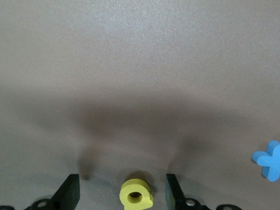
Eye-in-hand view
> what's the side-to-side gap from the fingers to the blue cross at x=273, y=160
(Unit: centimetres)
11.0 right
